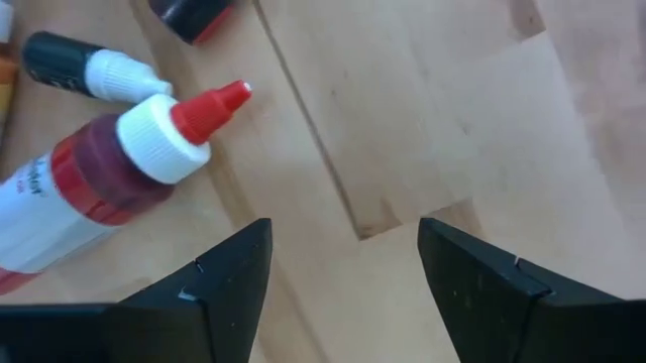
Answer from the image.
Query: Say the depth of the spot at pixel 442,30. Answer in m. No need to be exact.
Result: Around 0.11 meters.
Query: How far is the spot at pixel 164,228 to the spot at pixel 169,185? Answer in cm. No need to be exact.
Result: Roughly 3 centimeters.
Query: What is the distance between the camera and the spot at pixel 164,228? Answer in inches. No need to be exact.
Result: I'd say 5 inches.
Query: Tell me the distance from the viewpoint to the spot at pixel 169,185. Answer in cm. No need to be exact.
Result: 11 centimeters, roughly.
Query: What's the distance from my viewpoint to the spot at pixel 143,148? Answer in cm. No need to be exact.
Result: I'd say 10 centimeters.
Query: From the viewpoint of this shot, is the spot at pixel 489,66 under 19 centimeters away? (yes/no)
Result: yes
